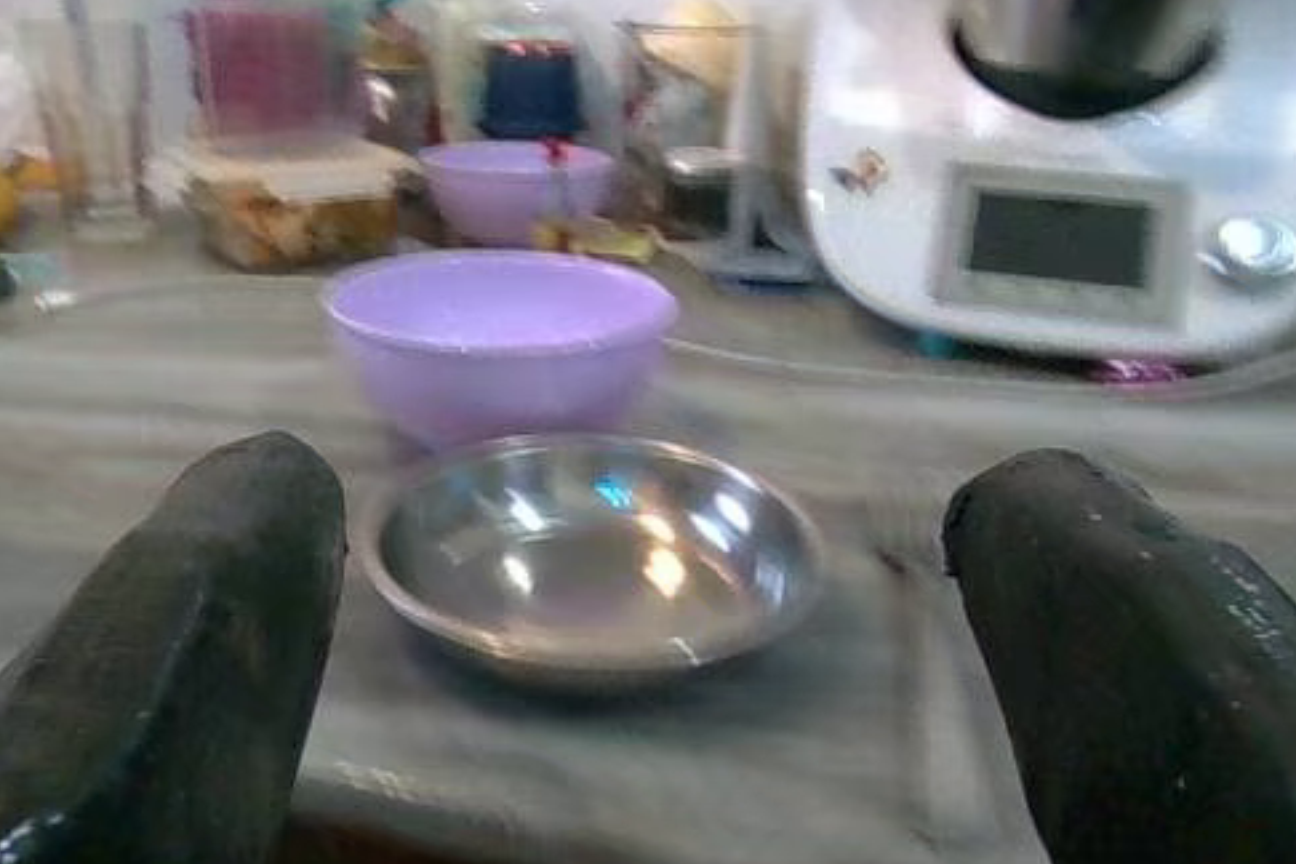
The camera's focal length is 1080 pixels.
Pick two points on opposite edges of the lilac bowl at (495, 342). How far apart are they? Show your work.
Actual size ≈ 12.1 cm
Edge pixels: (348, 359), (669, 323)
Size in the image = √((669 - 348)² + (359 - 323)²) = 323 px
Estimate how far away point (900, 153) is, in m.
0.61
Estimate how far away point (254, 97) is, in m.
0.77
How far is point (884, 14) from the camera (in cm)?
64.8
